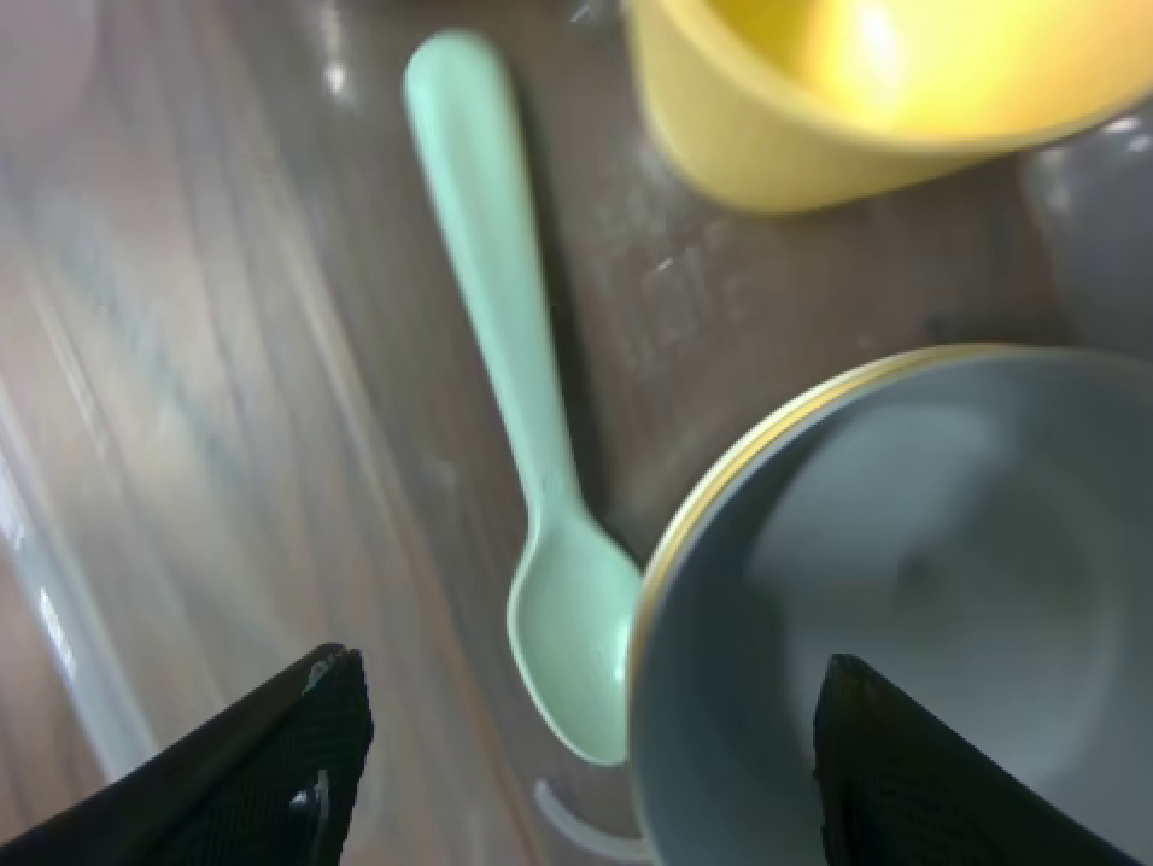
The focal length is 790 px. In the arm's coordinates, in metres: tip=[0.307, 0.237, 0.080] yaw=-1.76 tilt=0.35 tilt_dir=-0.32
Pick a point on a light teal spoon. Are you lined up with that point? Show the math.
Light teal spoon: at (575, 577)
Where the gripper would land: (565, 547)
Error right in the image ~ 0.002 m
Error up in the image ~ -0.007 m
Image right, in the arm's axes = (cos(yaw), sin(yaw)) = (cos(-1.76), sin(-1.76)) = (-0.188, -0.982)
Image up, in the arm's axes = (-sin(yaw), cos(yaw)) = (0.982, -0.188)
Move = error right * image right + error up * image up = 0.002 * (-0.188, -0.982) + (-0.007) * (0.982, -0.188) = (-0.007, -0.001) m
Goal = tip + move = (0.307, 0.237) + (-0.007, -0.001) = (0.300, 0.236) m
Length of the move = sqrt((-0.007)**2 + (-0.001)**2) = 0.007 m
Lined up (within 0.02 m)? 0.007 < 0.02, so yes
